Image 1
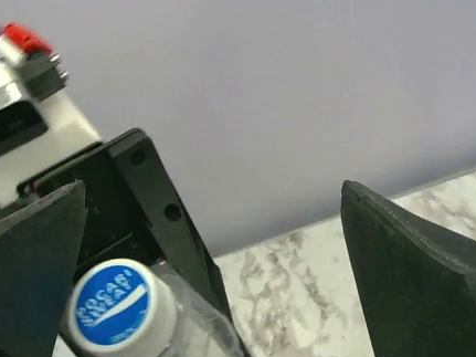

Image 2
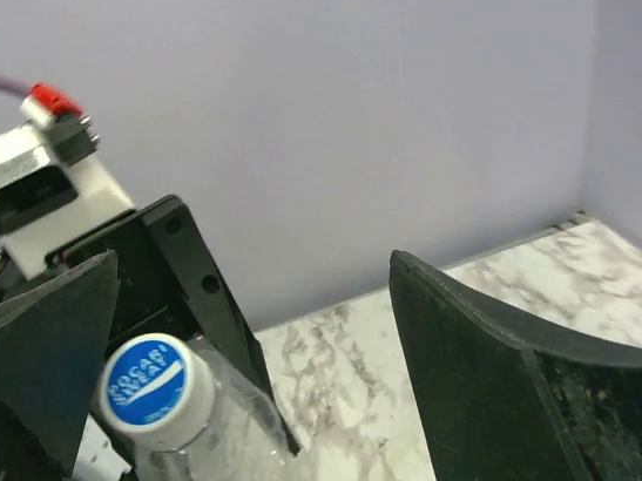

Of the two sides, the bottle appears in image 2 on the left.
